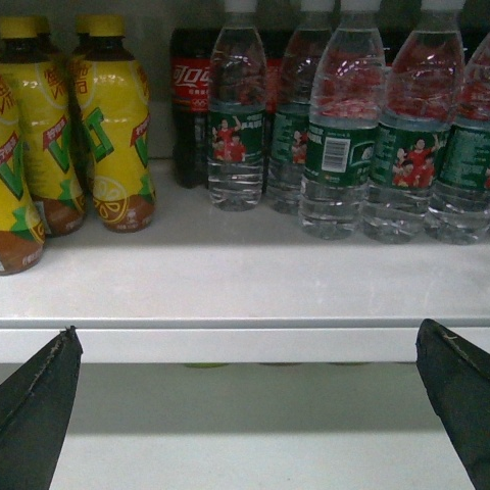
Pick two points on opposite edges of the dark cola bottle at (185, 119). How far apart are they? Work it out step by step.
Physical size ≈ 18.8 cm
Endpoints: (179, 184), (196, 28)
Size in the image = √((196 - 179)² + (184 - 28)²) = 157 px
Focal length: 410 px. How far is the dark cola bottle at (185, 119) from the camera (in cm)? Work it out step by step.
Depth = focal length × physical size / size in the image = 410 × 18.8 / 157 = 49.1 cm
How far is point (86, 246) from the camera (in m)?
0.416
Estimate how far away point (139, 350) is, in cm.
32.3
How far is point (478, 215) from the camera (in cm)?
39.4
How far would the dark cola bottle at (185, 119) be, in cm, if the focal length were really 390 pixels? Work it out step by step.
Depth = focal length × physical size / size in the image = 390 × 18.8 / 157 = 46.7 cm
